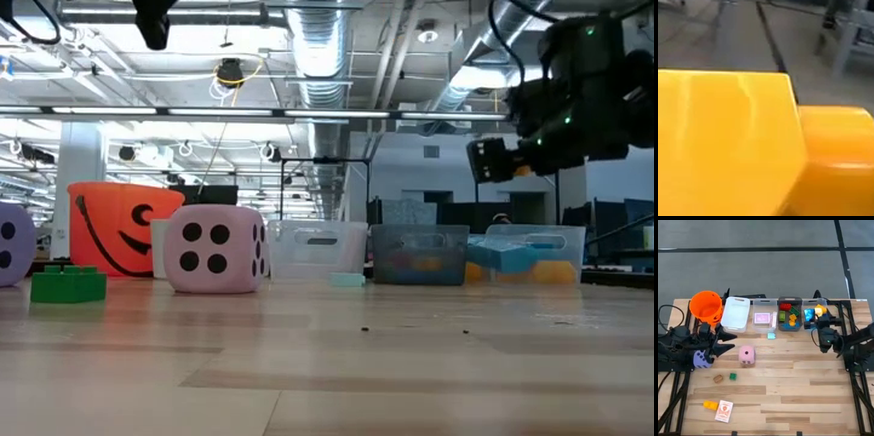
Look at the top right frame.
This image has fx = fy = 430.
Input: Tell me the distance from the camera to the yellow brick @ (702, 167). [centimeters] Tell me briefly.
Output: Roughly 7.9 centimeters.
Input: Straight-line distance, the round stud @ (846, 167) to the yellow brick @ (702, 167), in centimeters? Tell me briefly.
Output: roughly 3.0 centimeters
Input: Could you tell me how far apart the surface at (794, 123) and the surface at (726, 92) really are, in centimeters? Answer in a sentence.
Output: That's roughly 1.8 centimeters.
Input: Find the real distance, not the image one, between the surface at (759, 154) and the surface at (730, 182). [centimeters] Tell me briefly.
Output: About 0.9 centimeters apart.
